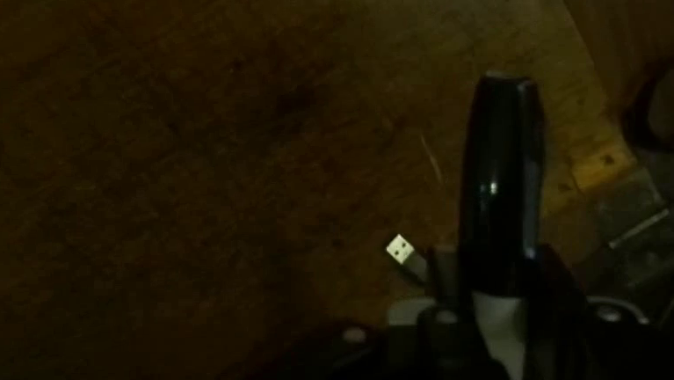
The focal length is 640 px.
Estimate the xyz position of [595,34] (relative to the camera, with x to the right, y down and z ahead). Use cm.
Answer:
(13.9, -8.3, 34.1)

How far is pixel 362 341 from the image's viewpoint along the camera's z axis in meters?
0.116

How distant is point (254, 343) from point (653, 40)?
0.909 feet

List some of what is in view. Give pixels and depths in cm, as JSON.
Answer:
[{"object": "USB plug", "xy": [401, 249], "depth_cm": 35.5}]

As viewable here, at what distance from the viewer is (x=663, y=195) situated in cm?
36.8

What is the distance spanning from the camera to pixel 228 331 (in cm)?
36.1

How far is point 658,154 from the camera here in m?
0.362

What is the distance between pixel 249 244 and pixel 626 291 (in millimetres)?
228

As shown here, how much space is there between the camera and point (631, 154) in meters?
0.360

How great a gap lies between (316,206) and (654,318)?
8.83 inches

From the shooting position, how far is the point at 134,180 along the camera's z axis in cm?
33.6

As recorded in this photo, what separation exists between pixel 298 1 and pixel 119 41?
8.8 centimetres

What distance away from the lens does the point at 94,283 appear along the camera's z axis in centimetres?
34.7

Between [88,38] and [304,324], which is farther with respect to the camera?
[304,324]

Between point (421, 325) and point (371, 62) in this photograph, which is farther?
point (371, 62)

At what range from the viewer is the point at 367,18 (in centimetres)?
32.8

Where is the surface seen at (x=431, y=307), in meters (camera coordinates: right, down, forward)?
(0.019, 0.024, 0.131)

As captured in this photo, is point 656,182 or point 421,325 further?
point 656,182
